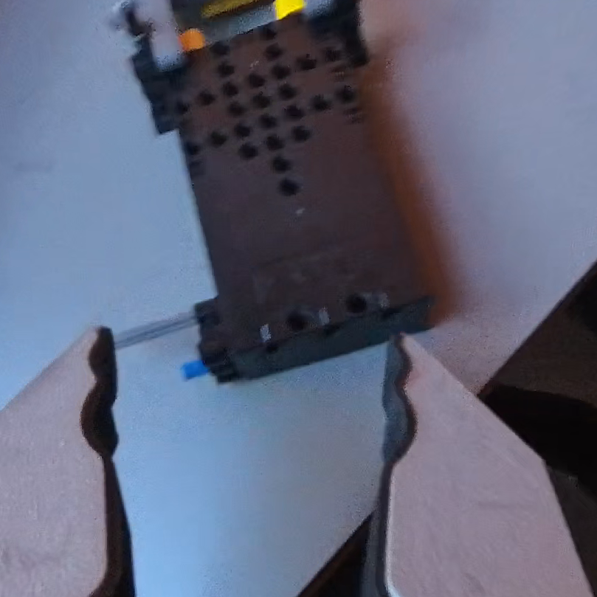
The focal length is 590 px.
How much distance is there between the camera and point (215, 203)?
0.182 meters

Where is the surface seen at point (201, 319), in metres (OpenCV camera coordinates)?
(-0.028, 0.008, 0.170)

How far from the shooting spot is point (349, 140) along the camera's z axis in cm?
18.7

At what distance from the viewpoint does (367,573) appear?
0.235ft

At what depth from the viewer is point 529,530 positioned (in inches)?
3.11

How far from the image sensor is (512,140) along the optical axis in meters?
0.204

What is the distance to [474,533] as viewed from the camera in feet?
0.256

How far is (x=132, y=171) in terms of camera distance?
219mm

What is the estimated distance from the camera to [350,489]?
0.532ft

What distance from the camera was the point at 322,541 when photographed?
0.157 metres
